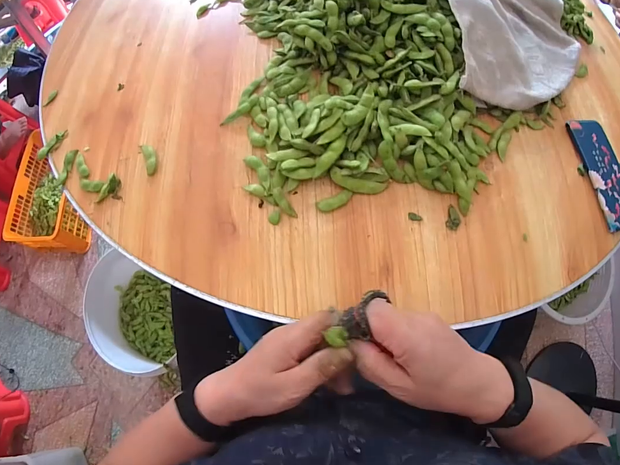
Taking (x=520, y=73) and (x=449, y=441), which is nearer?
(x=449, y=441)

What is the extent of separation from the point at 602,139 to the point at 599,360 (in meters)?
1.102

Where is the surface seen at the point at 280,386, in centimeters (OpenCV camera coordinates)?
(-2.3, 11.3, 24.7)

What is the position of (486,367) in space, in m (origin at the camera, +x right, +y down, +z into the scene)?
(0.137, 0.102, 0.237)

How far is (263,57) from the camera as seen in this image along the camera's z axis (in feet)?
1.383

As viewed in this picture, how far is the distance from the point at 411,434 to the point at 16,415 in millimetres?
1549

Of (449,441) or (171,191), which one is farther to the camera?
(171,191)

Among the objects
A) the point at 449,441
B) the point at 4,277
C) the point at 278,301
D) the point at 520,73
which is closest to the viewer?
the point at 449,441

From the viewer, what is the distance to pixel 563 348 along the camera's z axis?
1.001 metres

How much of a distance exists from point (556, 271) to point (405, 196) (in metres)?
0.199

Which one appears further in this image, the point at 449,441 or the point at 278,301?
the point at 278,301

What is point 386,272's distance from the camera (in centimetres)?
34.0

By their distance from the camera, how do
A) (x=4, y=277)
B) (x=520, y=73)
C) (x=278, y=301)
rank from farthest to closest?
(x=4, y=277), (x=520, y=73), (x=278, y=301)

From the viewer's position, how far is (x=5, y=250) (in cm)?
116.9

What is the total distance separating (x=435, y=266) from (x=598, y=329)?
1.221m

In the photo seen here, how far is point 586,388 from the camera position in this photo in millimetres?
934

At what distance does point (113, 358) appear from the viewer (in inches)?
27.17

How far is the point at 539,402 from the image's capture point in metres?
0.240

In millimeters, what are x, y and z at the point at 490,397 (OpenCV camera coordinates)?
(136, 121, 222)

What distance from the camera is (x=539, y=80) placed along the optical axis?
373mm

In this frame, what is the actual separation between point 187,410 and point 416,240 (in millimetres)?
269

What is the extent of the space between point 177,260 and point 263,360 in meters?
0.151

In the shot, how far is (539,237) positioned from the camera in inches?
13.67
